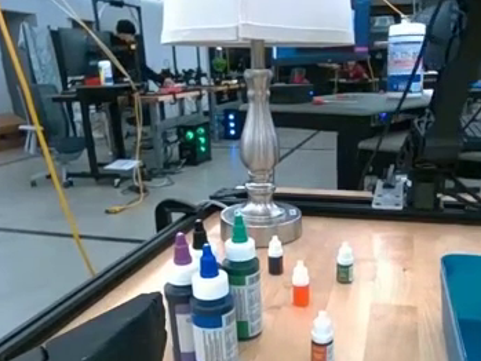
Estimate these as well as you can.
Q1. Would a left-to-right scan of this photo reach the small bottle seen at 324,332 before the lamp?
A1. No

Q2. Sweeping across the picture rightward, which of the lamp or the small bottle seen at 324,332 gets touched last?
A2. The small bottle

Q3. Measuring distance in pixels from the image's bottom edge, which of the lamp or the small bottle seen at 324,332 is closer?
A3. The small bottle

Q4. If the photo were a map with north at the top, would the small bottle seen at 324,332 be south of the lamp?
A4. Yes

